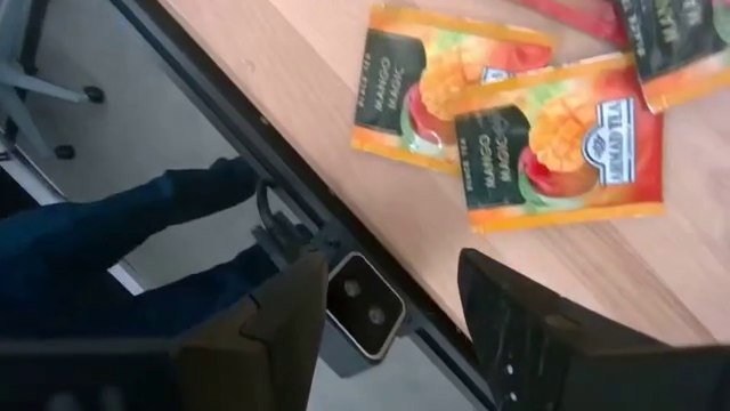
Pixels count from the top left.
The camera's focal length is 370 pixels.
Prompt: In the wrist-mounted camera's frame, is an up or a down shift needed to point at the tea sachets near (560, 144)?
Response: Up.

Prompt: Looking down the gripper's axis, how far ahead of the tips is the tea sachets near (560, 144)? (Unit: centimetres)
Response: 5.4 centimetres.

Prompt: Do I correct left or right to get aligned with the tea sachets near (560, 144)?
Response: Right.

